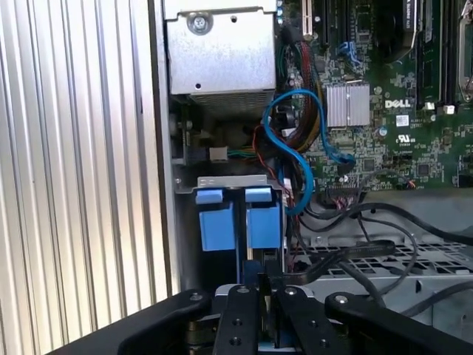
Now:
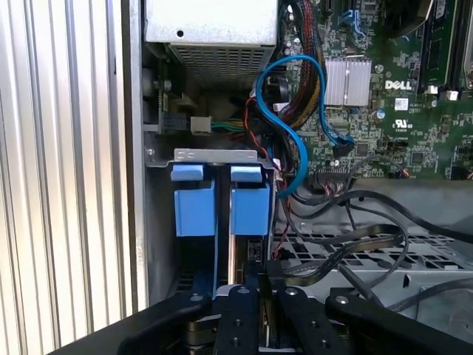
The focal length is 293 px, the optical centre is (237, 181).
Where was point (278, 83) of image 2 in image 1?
[285, 111]
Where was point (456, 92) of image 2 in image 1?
[452, 106]
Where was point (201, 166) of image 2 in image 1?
[220, 191]
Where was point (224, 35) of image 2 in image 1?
[233, 83]
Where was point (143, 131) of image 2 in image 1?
[172, 164]
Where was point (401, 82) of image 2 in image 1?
[400, 100]
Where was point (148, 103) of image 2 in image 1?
[175, 140]
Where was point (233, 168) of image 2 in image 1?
[247, 190]
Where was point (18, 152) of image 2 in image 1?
[61, 186]
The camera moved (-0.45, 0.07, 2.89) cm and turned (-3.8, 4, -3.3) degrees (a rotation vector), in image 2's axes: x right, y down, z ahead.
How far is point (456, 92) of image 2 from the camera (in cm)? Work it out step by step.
Match in image 1: (452, 106)
Lens distortion: small
Corrected for the turn = (452, 106) rotated by (3.8, -4, 3.3) degrees = (430, 101)
Parallax in x = 430 - 456 = -26 px
Pixels from centre = 430 - 237 = 193 px
Depth = (focal length × move right - pixels from centre × move ahead) / parallax = (293 × (-0.45) - 193 × 2.89) / (-26) = (-131.85 - 557.77) / (-26) = -689.62 / (-26) = 26.5 cm
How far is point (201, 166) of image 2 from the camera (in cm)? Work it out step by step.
Match in image 1: (220, 191)
Lens distortion: small
Corrected for the turn = (220, 191) rotated by (3.8, -4, 3.3) degrees = (199, 170)
Parallax in y = 170 - 166 = 4 px, too small to triangulate
Depth by eye ≈ 15.5 cm
